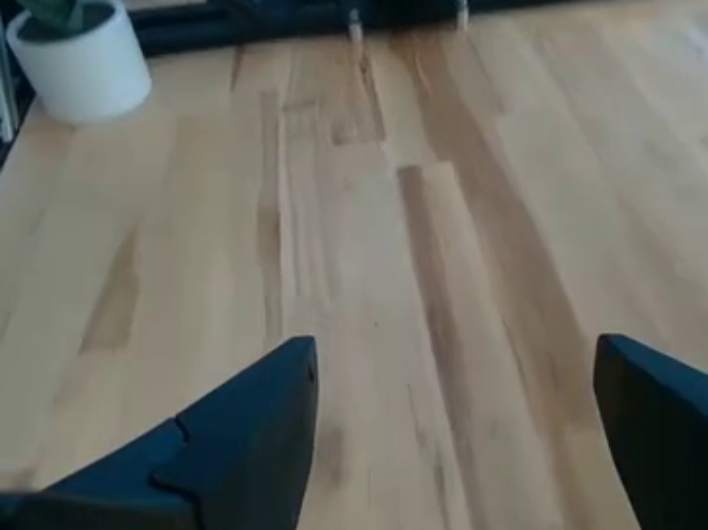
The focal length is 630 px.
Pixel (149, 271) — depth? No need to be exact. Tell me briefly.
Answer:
The distance from the camera to pixel (149, 271) is 43 cm.
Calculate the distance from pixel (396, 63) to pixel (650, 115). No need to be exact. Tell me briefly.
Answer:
The Euclidean distance from pixel (396, 63) to pixel (650, 115) measures 23 cm.
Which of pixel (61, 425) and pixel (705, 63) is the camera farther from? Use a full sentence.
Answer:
From the camera's viewpoint, the farther of pixel (61, 425) and pixel (705, 63) is pixel (705, 63).
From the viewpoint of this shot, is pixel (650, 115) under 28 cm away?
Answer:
nope
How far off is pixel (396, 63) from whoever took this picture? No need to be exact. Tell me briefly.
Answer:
Looking through the camera, pixel (396, 63) is about 57 cm away.
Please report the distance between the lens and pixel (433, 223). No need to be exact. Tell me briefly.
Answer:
The photo places pixel (433, 223) at a depth of 43 cm.
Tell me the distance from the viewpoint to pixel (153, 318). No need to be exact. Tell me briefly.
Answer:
Pixel (153, 318) appears at a camera distance of 40 cm.
